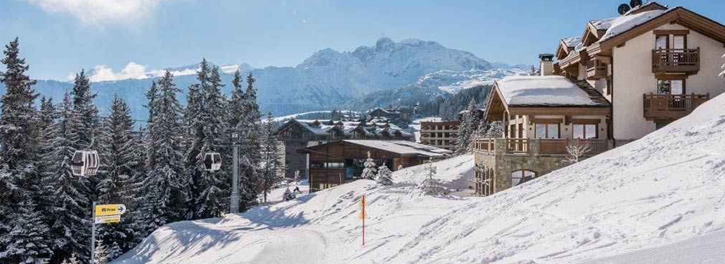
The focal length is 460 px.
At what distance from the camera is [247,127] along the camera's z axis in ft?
149

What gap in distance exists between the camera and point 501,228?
11106 millimetres

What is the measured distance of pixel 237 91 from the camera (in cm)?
4638

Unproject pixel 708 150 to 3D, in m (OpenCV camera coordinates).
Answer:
(7.75, 0.40, 10.46)

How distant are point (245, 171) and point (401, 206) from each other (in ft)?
77.0

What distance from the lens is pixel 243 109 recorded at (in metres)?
46.0

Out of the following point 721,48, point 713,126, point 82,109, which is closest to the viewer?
point 713,126

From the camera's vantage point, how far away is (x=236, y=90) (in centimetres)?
4628

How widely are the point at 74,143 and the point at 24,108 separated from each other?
234 inches

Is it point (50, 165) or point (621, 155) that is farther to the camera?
point (50, 165)

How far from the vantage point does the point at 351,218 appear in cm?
2845

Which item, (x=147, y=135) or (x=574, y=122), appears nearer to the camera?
(x=574, y=122)

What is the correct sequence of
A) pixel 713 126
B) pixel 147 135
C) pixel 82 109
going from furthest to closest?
1. pixel 147 135
2. pixel 82 109
3. pixel 713 126

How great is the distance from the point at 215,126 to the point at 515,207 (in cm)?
3418

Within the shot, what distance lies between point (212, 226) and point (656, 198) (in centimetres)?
3043

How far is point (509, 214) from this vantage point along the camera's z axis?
1215 centimetres

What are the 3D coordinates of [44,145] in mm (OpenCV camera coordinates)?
(-20132, 869, 29317)

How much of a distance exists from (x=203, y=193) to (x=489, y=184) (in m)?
26.4

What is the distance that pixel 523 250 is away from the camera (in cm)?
879

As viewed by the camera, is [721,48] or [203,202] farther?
[203,202]

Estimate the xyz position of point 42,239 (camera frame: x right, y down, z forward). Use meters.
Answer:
(-18.52, 6.23, 26.89)

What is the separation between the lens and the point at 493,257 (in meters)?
8.96

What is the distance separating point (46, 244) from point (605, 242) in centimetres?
3030
